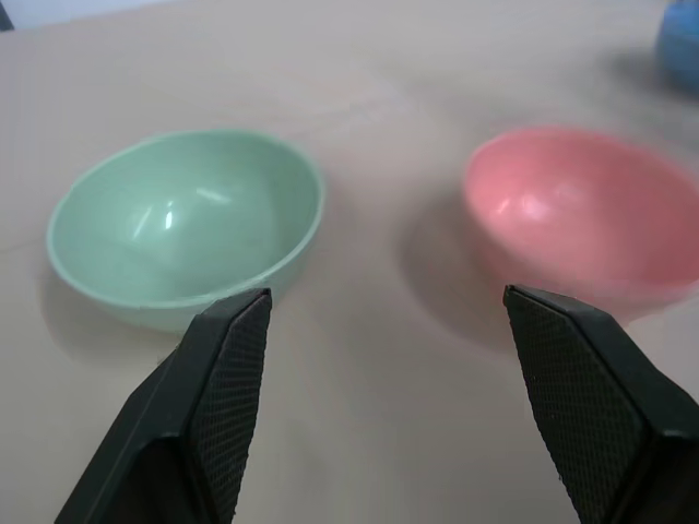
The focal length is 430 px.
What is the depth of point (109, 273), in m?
0.228
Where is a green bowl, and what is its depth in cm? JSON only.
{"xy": [186, 224], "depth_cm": 27.1}
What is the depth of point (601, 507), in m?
0.065
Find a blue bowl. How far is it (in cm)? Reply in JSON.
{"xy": [682, 38], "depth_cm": 39.3}
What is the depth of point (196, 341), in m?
0.070
